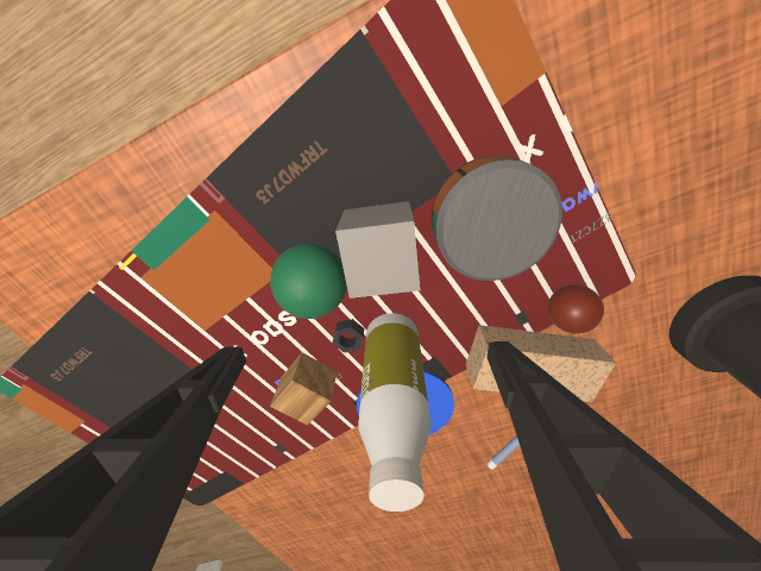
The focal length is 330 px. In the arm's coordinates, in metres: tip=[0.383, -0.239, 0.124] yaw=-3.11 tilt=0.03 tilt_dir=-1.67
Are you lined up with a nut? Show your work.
Nut: pixel (346, 342)
Where the gripper would land: (374, 235)
Offset right in the picture ~ -0.034 m
Offset up in the picture ~ -0.119 m
Picture right, in the arm's axes = (cos(yaw), sin(yaw)) = (cos(-3.11), sin(-3.11)) = (-1.000, -0.032)
Picture up, in the arm's axes = (-sin(yaw), cos(yaw)) = (0.032, -1.000)
Move = offset right * picture right + offset up * picture up = -0.034 * (-1.000, -0.032) + (-0.119) * (0.032, -1.000) = (0.030, 0.120) m
Target = tip + move = (0.383, -0.239) + (0.030, 0.120) = (0.413, -0.119) m
Distance to move = sqrt(0.030**2 + 0.120**2) = 0.124 m
Lined up (within 0.02 m)? 0.124 >= 0.02, so no
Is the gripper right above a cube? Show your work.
Cube: pixel (378, 250)
Where the gripper would land: (374, 235)
Offset right in the picture ~ 0.003 m
Offset up in the picture ~ -0.011 m
Picture right, in the arm's axes = (cos(yaw), sin(yaw)) = (cos(-3.11), sin(-3.11)) = (-1.000, -0.032)
Picture up, in the arm's axes = (-sin(yaw), cos(yaw)) = (0.032, -1.000)
Move = offset right * picture right + offset up * picture up = 0.003 * (-1.000, -0.032) + (-0.011) * (0.032, -1.000) = (-0.003, 0.011) m
Target = tip + move = (0.383, -0.239) + (-0.003, 0.011) = (0.380, -0.228) m
Distance to move = sqrt((-0.003)**2 + 0.011**2) = 0.011 m
Lined up (within 0.02 m)? 0.011 < 0.02, so yes
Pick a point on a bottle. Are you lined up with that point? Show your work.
Bottle: pixel (394, 412)
Where the gripper would land: (374, 235)
Offset right in the picture ~ 0.009 m
Offset up in the picture ~ -0.094 m
Picture right, in the arm's axes = (cos(yaw), sin(yaw)) = (cos(-3.11), sin(-3.11)) = (-1.000, -0.032)
Picture up, in the arm's axes = (-sin(yaw), cos(yaw)) = (0.032, -1.000)
Move = offset right * picture right + offset up * picture up = 0.009 * (-1.000, -0.032) + (-0.094) * (0.032, -1.000) = (-0.012, 0.094) m
Target = tip + move = (0.383, -0.239) + (-0.012, 0.094) = (0.371, -0.145) m
Distance to move = sqrt((-0.012)**2 + 0.094**2) = 0.095 m
Lined up (within 0.02 m)? 0.095 >= 0.02, so no
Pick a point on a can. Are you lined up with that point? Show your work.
Can: pixel (496, 217)
Where the gripper would land: (374, 235)
Offset right in the picture ~ 0.081 m
Offset up in the picture ~ 0.004 m
Picture right, in the arm's axes = (cos(yaw), sin(yaw)) = (cos(-3.11), sin(-3.11)) = (-1.000, -0.032)
Picture up, in the arm's axes = (-sin(yaw), cos(yaw)) = (0.032, -1.000)
Move = offset right * picture right + offset up * picture up = 0.081 * (-1.000, -0.032) + 0.004 * (0.032, -1.000) = (-0.081, -0.007) m
Target = tip + move = (0.383, -0.239) + (-0.081, -0.007) = (0.302, -0.246) m
Distance to move = sqrt((-0.081)**2 + (-0.007)**2) = 0.081 m
Lined up (within 0.02 m)? 0.081 >= 0.02, so no
